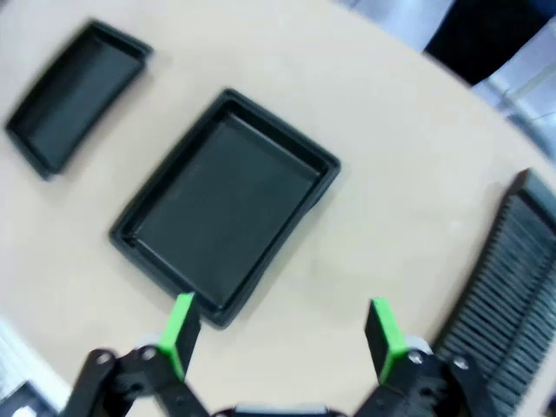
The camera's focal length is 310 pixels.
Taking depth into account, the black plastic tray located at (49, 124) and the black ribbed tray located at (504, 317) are fifty-nine centimetres apart.
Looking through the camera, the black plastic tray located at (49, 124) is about thirty centimetres away.
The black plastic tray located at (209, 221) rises three centimetres from the table.
